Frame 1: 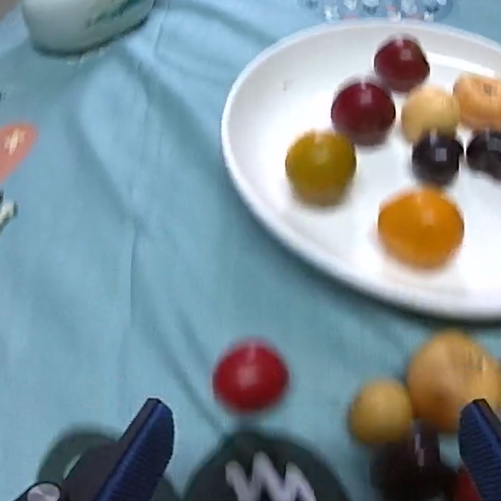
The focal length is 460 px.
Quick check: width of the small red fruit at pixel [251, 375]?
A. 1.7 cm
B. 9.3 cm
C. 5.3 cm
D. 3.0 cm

D. 3.0 cm

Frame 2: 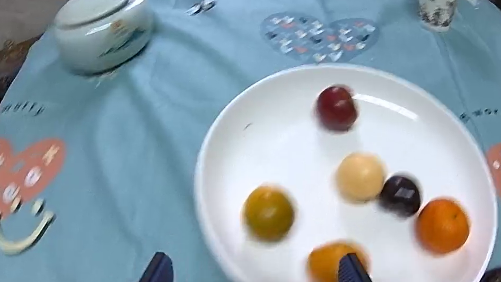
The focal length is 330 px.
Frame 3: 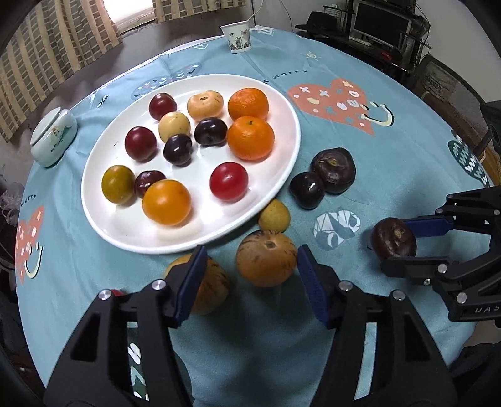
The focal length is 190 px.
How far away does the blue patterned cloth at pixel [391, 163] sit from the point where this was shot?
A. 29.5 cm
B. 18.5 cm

B. 18.5 cm

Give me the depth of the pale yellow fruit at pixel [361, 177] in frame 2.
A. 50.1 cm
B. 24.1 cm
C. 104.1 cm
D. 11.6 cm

B. 24.1 cm

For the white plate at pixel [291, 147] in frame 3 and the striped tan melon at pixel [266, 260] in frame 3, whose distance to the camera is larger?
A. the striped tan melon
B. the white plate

B. the white plate

